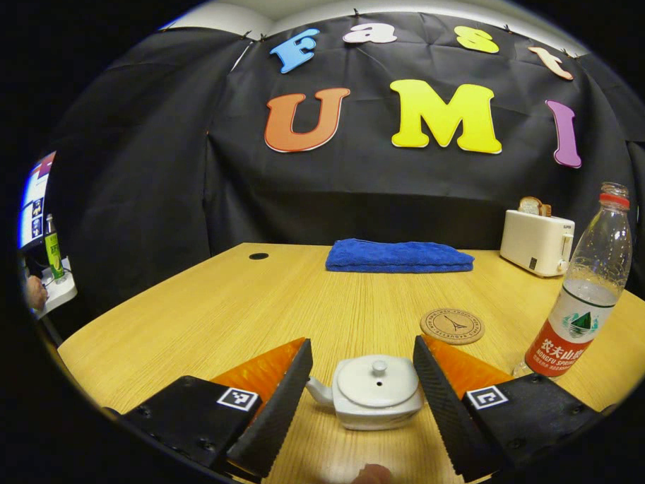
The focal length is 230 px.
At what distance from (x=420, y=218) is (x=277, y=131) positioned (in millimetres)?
589

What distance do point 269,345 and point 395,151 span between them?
618mm

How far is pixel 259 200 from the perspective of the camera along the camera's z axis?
0.744 metres

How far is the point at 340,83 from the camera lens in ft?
2.017

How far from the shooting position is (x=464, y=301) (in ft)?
0.983

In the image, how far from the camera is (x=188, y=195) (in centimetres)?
74.0

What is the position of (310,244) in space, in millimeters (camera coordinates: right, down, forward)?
(-39, 8, 722)

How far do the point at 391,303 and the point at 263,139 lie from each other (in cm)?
72.9

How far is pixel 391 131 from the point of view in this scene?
57.7cm

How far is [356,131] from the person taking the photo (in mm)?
614

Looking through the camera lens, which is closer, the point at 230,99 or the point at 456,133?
the point at 456,133

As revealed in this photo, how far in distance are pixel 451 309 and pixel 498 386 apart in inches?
10.31

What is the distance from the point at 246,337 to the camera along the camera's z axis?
0.255 metres

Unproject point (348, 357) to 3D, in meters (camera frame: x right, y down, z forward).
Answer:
(0.023, 0.141, 0.212)

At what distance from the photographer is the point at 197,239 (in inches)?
31.16

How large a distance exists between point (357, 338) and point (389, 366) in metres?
0.132

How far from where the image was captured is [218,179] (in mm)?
782

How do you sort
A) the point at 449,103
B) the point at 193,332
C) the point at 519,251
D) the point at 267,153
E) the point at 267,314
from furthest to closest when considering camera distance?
1. the point at 267,153
2. the point at 449,103
3. the point at 519,251
4. the point at 267,314
5. the point at 193,332

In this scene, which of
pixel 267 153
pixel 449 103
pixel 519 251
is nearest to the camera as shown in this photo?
pixel 519 251

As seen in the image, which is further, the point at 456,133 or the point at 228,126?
the point at 228,126

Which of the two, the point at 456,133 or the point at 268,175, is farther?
the point at 268,175

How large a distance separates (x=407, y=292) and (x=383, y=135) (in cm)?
51.9

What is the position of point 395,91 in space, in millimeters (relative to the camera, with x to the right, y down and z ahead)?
(201, -555, 546)
